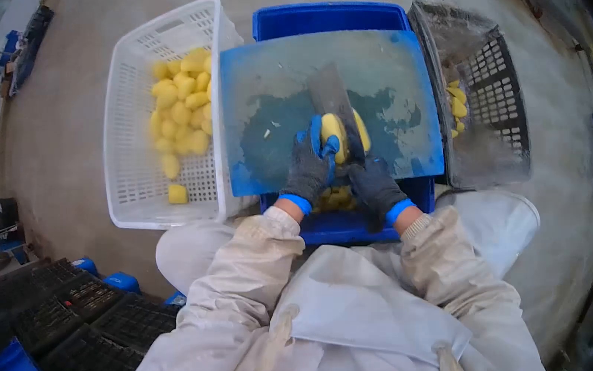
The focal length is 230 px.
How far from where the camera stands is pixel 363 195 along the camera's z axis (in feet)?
1.12

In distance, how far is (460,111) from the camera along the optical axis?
0.66 m

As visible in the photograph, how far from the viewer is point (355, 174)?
1.175 ft

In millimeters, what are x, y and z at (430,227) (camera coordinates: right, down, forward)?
(180, 56, 266)

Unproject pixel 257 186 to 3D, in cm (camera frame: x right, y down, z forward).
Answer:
(-8.1, 0.2, 47.2)

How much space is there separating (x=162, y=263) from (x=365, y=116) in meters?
0.49

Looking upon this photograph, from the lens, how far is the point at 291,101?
1.473 feet

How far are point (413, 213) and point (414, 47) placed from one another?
0.39 metres

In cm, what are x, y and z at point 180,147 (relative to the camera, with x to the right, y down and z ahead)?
(-43.2, -14.4, 76.9)

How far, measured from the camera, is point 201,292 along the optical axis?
260 millimetres

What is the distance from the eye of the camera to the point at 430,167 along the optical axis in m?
0.43

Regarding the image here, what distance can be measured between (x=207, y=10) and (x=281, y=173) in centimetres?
51.5

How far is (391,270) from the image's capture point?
389mm

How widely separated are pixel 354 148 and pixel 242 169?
0.754ft

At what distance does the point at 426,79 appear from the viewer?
1.366ft

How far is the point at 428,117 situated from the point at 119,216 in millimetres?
865

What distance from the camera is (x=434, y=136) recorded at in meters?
0.42

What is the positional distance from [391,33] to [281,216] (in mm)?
476
